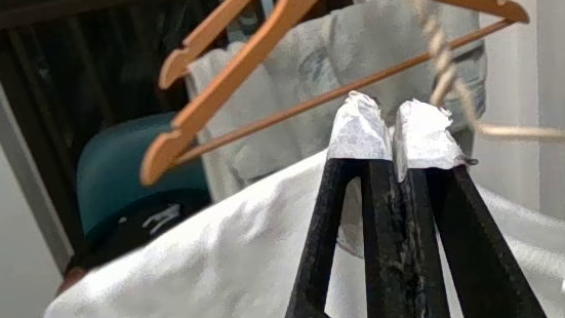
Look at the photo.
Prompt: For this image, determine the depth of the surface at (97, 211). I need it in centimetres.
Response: 149.1 centimetres

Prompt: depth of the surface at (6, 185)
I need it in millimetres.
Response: 1552 millimetres

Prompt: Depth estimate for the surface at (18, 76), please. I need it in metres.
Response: 1.530 metres

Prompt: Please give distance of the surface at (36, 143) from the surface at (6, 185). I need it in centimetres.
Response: 11.7 centimetres

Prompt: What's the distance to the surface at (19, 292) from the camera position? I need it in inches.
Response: 65.2 inches

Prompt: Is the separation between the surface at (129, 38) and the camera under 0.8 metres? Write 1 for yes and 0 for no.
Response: 0

